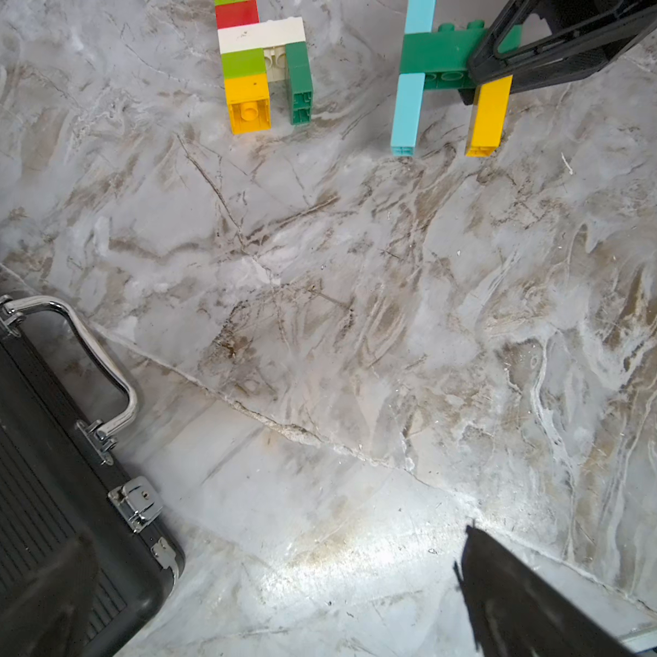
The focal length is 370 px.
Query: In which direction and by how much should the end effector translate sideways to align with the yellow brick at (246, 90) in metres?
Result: left by 0.023 metres
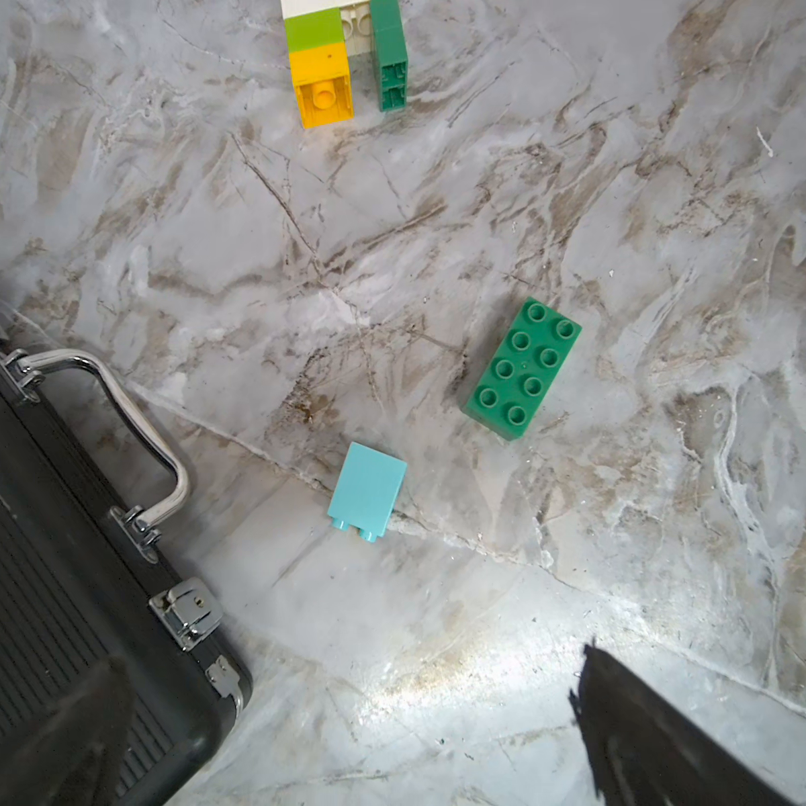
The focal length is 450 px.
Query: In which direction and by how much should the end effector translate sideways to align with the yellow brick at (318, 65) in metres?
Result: left by 0.019 metres
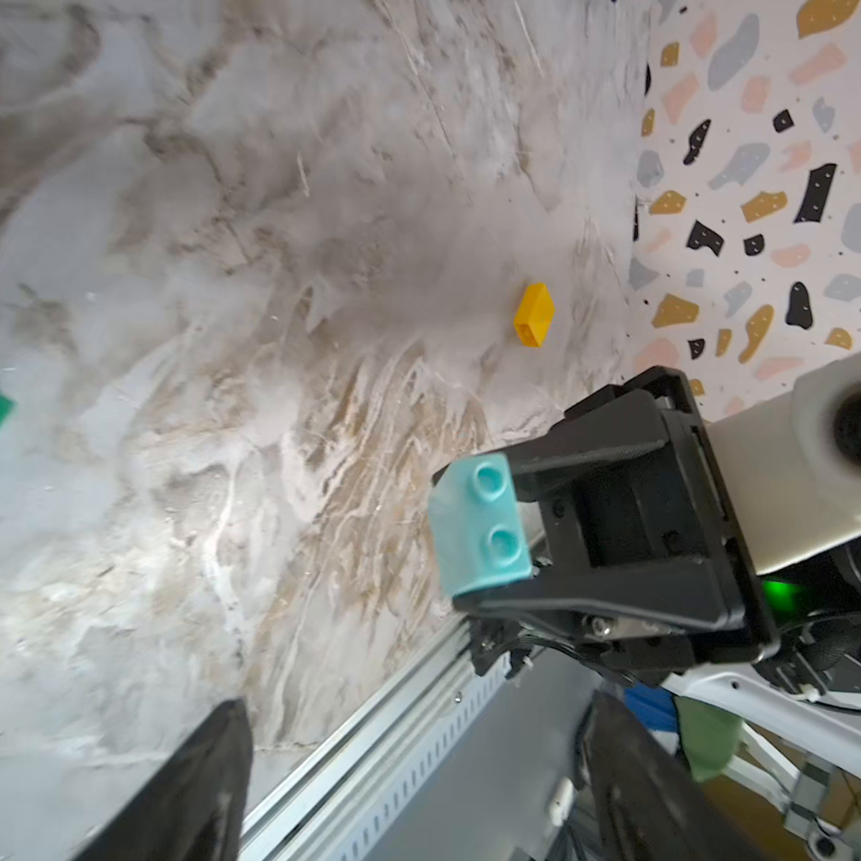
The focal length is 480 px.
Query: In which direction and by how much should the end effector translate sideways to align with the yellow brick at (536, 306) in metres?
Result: right by 0.096 metres
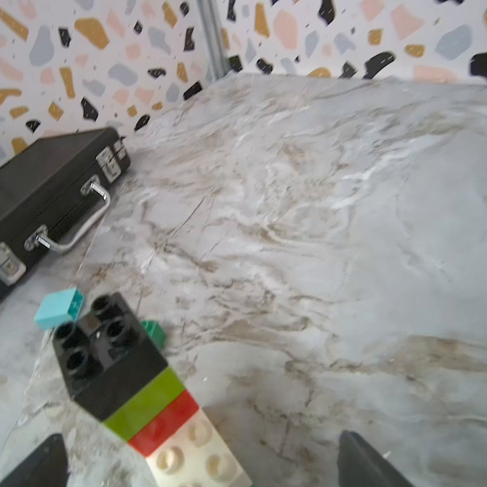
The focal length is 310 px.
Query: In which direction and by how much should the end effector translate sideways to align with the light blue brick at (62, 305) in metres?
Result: left by 0.141 metres
